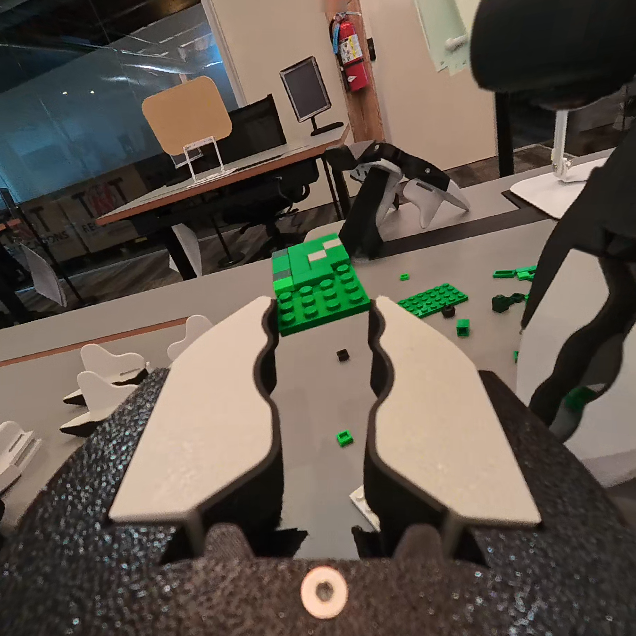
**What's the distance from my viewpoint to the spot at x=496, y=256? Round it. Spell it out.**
thirty-five centimetres

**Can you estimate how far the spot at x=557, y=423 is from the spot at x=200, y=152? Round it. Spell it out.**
two hundred fifty-four centimetres

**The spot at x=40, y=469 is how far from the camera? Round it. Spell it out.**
thirty-three centimetres

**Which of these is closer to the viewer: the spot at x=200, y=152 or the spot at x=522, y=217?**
the spot at x=522, y=217

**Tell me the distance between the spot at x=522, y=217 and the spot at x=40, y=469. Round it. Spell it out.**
fifty-two centimetres

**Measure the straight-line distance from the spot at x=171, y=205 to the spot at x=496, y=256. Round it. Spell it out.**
one hundred eighty-six centimetres

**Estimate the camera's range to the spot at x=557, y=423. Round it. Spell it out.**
eighteen centimetres

